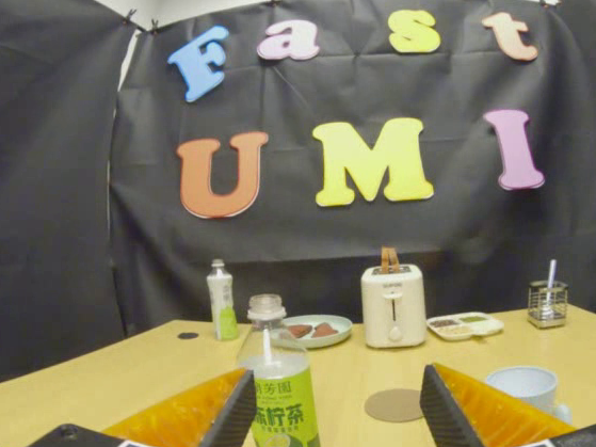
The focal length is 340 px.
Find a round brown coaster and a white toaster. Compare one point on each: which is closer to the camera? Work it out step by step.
Round brown coaster: pixel (392, 405), depth ≈ 39.8 cm
White toaster: pixel (392, 288), depth ≈ 63.8 cm
Comparison: 39.8 < 63.8
Answer: round brown coaster
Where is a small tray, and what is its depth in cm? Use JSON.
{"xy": [458, 325], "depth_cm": 69.4}
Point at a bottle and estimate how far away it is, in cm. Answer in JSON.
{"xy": [274, 357], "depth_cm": 23.7}
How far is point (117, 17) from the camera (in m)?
0.857
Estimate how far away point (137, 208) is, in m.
0.952
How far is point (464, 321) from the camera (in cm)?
72.5
